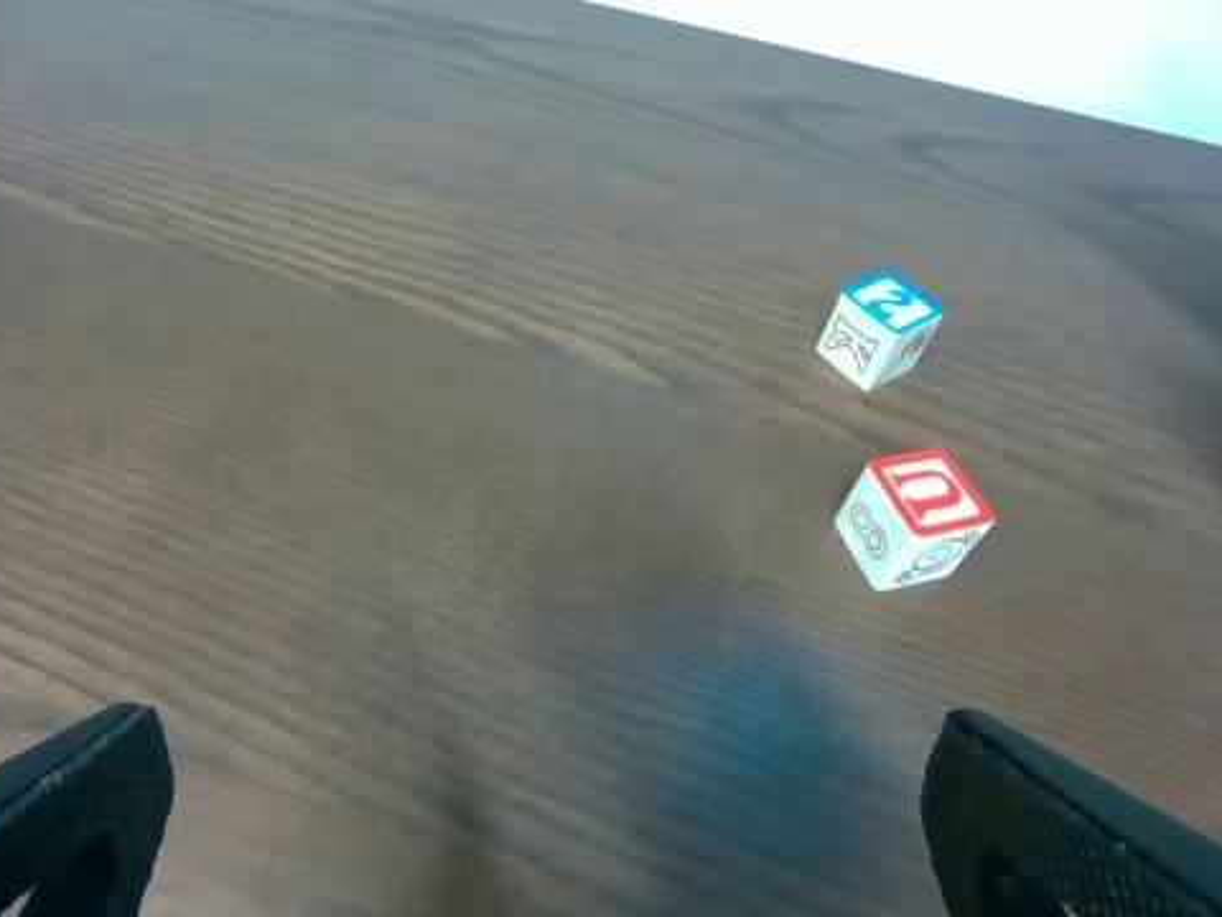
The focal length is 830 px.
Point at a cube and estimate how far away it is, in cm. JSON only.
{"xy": [887, 317], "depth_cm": 30.7}
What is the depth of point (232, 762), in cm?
21.0
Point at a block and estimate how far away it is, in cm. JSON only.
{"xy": [917, 518], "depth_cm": 24.5}
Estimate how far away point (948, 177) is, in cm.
44.5
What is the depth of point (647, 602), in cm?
25.2
